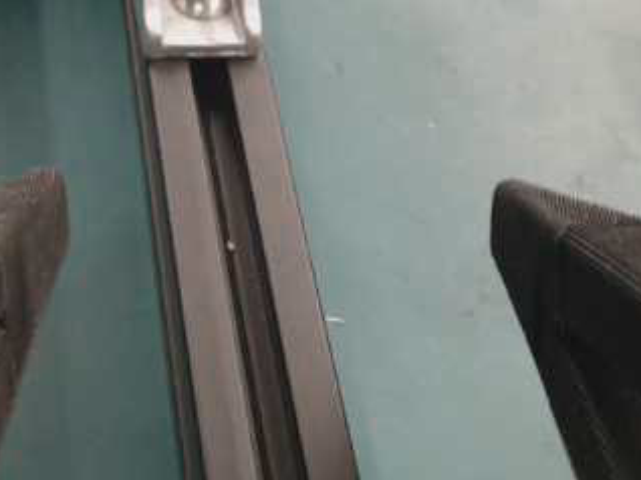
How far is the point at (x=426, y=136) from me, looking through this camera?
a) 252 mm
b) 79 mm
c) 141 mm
a
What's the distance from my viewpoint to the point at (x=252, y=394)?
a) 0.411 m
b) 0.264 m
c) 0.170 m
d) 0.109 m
c
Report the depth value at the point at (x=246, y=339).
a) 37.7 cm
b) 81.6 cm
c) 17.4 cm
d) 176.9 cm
c
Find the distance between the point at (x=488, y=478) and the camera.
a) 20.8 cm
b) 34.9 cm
a
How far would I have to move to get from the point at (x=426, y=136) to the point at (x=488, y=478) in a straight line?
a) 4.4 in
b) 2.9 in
b
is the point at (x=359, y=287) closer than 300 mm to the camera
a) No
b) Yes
b
